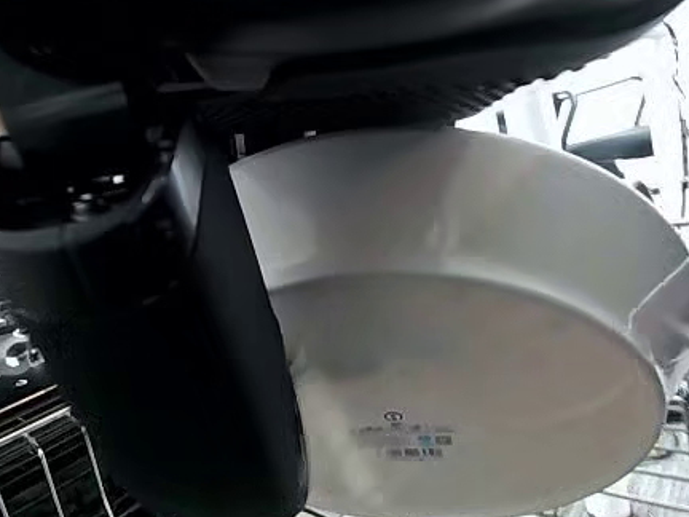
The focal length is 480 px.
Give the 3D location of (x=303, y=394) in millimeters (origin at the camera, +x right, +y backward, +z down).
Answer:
(-11, -123, 35)

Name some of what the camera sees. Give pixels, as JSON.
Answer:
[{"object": "white bowl", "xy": [472, 329]}]

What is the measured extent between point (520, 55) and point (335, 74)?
0.074 feet

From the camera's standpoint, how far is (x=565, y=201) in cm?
10.9

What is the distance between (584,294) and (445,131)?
0.148 ft

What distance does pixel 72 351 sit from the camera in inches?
2.40

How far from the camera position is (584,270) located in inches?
4.33

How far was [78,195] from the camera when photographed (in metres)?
0.06

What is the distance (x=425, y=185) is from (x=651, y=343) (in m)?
0.06

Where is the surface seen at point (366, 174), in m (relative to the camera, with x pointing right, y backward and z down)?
(0.004, -0.102, -0.018)

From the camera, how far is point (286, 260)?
0.322ft

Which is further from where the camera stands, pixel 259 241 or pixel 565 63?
pixel 259 241

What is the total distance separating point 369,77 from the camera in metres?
0.06

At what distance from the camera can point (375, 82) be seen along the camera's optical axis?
0.07m

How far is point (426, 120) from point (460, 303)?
3.8 cm

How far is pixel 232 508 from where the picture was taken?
0.08 metres

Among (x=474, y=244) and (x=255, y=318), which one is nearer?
(x=255, y=318)
